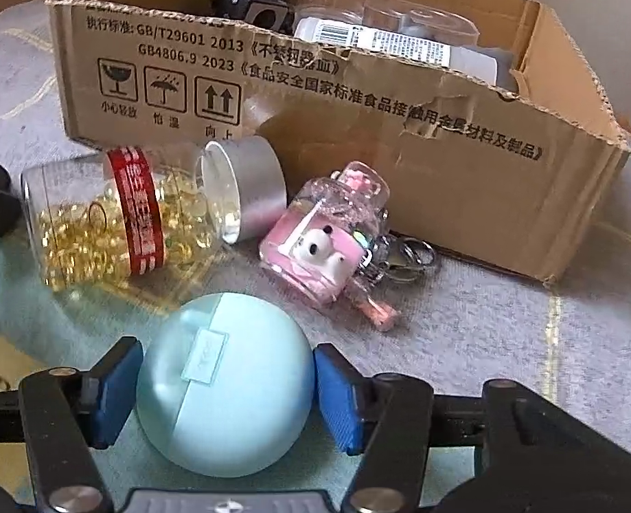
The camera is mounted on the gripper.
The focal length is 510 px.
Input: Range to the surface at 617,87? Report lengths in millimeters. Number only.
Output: 792
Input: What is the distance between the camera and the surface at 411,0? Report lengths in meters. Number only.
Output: 0.368
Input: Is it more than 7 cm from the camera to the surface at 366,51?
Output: Yep.
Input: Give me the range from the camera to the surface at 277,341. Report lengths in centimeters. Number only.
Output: 13.4
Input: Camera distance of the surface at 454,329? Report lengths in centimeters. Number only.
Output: 19.6
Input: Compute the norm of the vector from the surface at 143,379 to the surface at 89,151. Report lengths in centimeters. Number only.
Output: 14.7
